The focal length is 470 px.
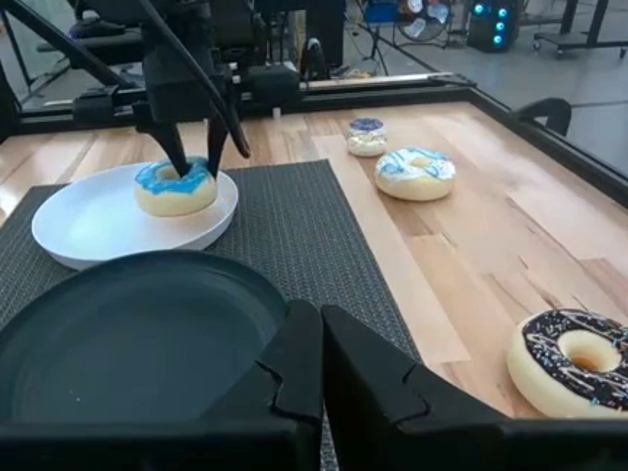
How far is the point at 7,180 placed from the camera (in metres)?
0.553

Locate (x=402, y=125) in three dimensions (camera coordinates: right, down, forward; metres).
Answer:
(0.125, -0.158, 0.692)

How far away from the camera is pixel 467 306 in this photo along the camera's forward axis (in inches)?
14.09

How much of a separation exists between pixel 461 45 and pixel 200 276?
171.43 inches

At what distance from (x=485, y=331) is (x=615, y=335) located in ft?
0.245

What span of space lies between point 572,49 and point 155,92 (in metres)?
4.625

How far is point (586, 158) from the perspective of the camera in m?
0.544

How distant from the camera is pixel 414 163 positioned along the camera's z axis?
1.637 feet

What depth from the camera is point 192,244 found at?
398 millimetres

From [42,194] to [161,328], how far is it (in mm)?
302

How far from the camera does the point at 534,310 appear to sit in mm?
354

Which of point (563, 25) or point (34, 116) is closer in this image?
point (34, 116)

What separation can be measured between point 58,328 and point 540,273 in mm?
369

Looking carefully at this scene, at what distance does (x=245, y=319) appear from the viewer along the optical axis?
32.9 centimetres

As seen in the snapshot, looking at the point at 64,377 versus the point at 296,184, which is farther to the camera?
the point at 296,184

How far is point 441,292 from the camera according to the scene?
37.1 cm

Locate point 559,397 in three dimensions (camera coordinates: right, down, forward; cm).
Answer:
(13.0, 8.7, 26.1)

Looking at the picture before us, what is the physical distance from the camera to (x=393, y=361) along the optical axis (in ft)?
0.252

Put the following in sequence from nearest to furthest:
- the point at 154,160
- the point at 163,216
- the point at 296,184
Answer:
the point at 163,216 → the point at 296,184 → the point at 154,160

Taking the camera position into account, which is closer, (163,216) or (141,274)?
(141,274)

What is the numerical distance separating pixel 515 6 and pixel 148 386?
4311 mm

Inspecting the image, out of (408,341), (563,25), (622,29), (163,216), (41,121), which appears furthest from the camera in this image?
(622,29)

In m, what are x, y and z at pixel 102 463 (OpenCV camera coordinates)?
(-0.016, 0.017, 0.034)
